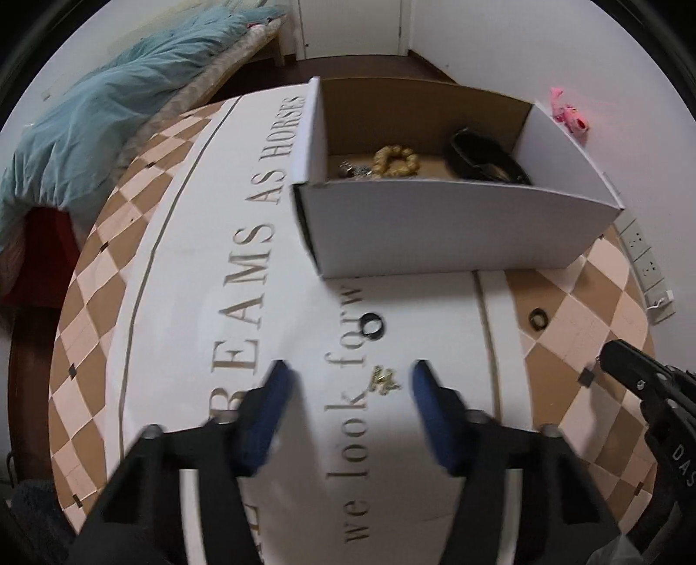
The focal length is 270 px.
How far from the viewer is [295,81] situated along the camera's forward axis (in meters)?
1.256

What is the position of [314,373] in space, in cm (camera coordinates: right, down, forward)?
(-1.7, 3.8, 12.6)

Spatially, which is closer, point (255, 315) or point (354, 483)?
point (354, 483)

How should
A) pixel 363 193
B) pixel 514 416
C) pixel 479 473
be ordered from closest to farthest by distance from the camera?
pixel 479 473 → pixel 363 193 → pixel 514 416

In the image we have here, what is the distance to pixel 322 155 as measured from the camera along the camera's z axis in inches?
5.71

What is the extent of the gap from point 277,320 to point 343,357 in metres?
0.040

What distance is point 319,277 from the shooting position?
0.148 metres

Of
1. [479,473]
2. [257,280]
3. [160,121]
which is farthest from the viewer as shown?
[160,121]

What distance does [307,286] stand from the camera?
147 millimetres

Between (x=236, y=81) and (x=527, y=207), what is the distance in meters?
2.220

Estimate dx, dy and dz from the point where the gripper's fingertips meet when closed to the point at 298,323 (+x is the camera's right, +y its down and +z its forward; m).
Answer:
(-0.026, -0.020, 0.007)

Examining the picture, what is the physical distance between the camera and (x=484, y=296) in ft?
0.463

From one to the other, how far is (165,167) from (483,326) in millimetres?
324

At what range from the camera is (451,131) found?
6.72 inches

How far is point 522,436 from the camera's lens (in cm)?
6.4

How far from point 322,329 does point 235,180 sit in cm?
14.7

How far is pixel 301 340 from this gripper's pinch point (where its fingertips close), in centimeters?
2.7

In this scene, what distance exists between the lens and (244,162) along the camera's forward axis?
0.657 feet

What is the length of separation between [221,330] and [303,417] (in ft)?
0.216

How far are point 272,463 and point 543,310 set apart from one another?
17.5cm

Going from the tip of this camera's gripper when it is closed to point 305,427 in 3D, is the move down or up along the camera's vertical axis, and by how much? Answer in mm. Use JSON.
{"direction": "down", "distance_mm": 28}

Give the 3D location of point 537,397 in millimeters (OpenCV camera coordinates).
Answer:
(105, 57, 114)

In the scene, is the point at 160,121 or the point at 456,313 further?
the point at 160,121

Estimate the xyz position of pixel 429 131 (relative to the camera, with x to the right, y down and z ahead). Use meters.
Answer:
(0.062, -0.128, 0.172)

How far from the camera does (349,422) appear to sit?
0.116 m

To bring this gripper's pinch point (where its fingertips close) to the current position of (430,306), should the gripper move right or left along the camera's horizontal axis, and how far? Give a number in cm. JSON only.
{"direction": "right", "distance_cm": 4.4}

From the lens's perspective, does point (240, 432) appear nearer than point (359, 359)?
Yes
